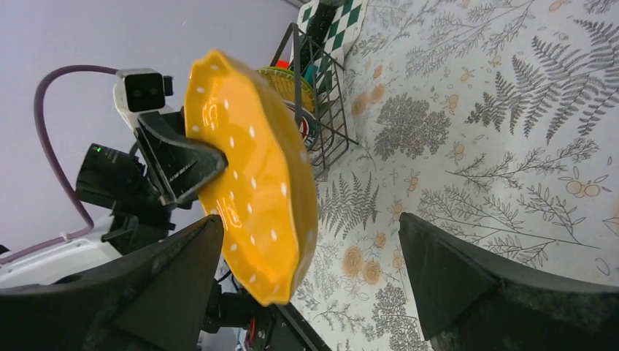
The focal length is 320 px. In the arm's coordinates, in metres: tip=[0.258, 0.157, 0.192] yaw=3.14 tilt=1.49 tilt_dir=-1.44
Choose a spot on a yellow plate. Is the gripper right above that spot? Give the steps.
Yellow plate: at (260, 197)
Going straight down, the gripper lands at: (528, 270)
Error right in the picture ~ -0.080 m
Error up in the picture ~ 0.049 m
Picture right, in the arm's axes = (cos(yaw), sin(yaw)) = (cos(3.14), sin(3.14)) = (-1.000, 0.002)
Picture up, in the arm's axes = (-sin(yaw), cos(yaw)) = (-0.002, -1.000)
Move = error right * picture right + error up * picture up = -0.080 * (-1.000, 0.002) + 0.049 * (-0.002, -1.000) = (0.080, -0.049) m
New position = tip + move = (0.258, 0.157) + (0.080, -0.049) = (0.338, 0.108) m
Length of the move = sqrt(0.080**2 + (-0.049)**2) = 0.094 m
Lined up (within 0.02 m)? 0.094 >= 0.02, so no
